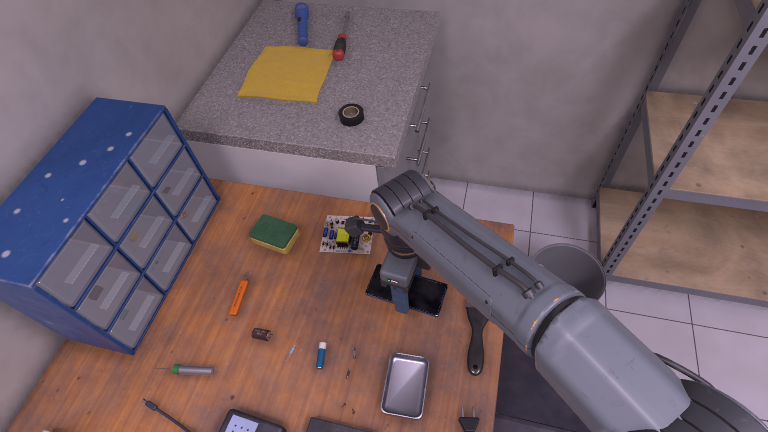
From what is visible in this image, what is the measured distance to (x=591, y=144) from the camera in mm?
1760

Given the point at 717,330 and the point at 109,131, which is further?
the point at 717,330

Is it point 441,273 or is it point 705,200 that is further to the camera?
point 705,200

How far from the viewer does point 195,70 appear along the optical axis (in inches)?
48.66

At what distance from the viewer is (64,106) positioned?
878 mm

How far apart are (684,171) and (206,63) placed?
1.37m

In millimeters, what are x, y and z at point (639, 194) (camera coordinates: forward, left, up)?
(1881, -1037, 87)

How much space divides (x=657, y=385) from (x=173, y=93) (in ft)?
3.86

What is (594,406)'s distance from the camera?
0.39 m

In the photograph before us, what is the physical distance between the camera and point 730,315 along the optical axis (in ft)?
5.46

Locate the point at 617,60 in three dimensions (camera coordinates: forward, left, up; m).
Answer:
(1.464, -0.738, 0.491)

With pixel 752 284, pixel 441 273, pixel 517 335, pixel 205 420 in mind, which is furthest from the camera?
pixel 752 284

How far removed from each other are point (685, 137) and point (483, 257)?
36.66 inches

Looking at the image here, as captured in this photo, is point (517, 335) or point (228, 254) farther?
point (228, 254)

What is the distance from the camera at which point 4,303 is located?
0.82 metres

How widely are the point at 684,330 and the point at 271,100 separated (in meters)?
1.59

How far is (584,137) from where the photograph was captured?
68.57 inches

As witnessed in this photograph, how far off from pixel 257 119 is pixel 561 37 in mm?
969

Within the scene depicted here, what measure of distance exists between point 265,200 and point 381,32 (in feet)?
2.00

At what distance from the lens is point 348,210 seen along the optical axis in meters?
1.09

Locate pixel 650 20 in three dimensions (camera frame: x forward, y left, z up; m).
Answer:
(1.341, -0.771, 0.566)

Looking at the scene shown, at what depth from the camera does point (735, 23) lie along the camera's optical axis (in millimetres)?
1292

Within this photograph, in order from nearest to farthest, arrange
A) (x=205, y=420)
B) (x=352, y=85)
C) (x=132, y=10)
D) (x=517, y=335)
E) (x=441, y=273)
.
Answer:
(x=517, y=335) → (x=441, y=273) → (x=205, y=420) → (x=132, y=10) → (x=352, y=85)
